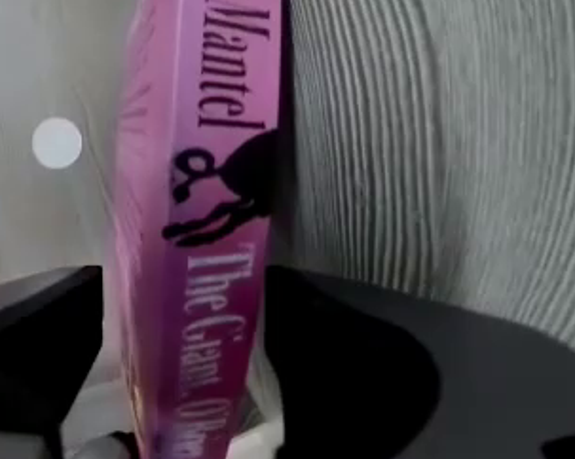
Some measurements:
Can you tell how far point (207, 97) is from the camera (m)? 0.07 metres
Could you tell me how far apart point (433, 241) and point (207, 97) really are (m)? 0.07 metres
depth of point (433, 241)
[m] 0.08 metres
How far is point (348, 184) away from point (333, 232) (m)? 0.02 metres
